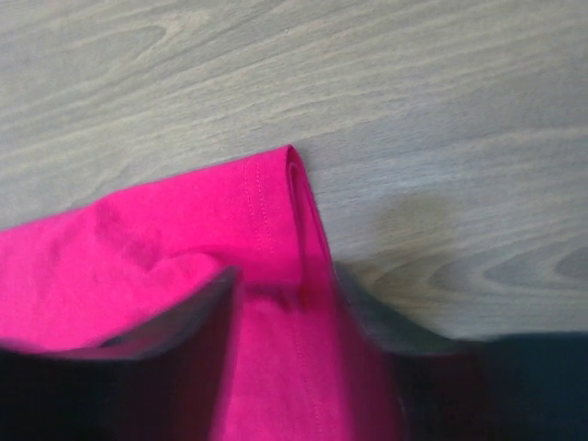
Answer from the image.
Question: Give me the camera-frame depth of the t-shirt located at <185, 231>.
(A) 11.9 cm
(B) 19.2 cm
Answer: B

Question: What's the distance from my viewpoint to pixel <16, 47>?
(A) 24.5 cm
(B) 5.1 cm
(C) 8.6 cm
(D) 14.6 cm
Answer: A

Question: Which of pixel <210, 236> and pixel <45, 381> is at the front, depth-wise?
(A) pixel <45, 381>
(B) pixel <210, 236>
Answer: A

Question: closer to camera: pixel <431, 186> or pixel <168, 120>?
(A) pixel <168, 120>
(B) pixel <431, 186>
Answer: B

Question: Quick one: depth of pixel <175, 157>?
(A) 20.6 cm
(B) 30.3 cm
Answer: A

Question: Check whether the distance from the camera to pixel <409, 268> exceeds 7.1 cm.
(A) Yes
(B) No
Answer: A

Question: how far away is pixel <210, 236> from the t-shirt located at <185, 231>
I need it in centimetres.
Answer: 1.6 cm

